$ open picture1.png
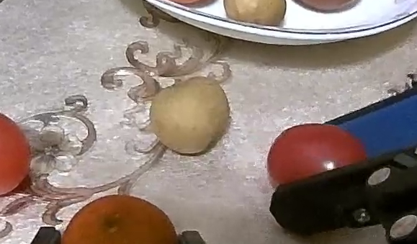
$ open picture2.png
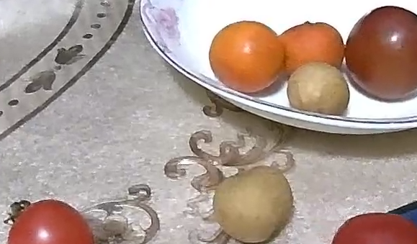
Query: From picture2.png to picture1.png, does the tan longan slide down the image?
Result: No
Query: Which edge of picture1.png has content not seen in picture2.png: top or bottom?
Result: Bottom
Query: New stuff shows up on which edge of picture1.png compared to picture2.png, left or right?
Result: Right
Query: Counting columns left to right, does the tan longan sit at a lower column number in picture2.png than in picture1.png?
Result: No
